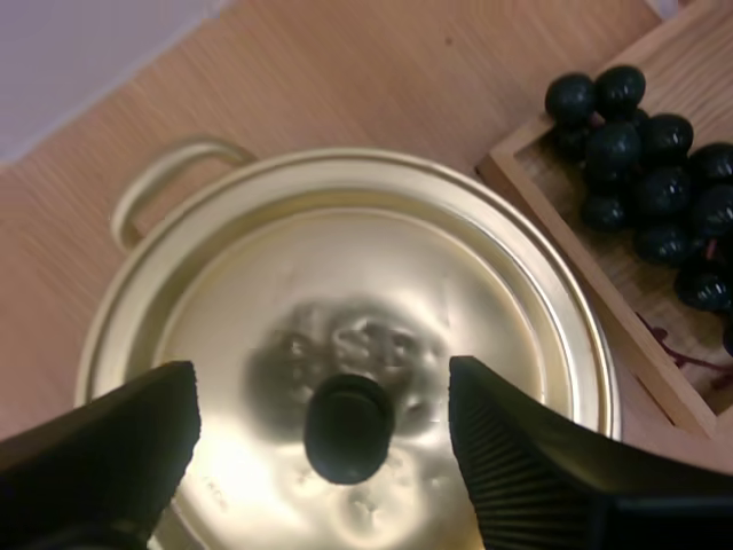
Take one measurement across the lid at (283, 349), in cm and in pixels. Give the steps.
True size ≈ 16.8 cm
Edge pixels: (86, 349), (605, 349)
Apparent size = 605 − 86 = 519 px
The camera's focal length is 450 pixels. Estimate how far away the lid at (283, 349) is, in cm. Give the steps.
Depth = focal length × true size / apparent size = 450 × 16.8 / 519 = 14.6 cm
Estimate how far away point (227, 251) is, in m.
0.146
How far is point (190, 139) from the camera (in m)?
0.228
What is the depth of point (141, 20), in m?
0.228
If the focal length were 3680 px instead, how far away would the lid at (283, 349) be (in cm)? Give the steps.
Depth = focal length × true size / apparent size = 3680 × 16.8 / 519 = 119.1 cm
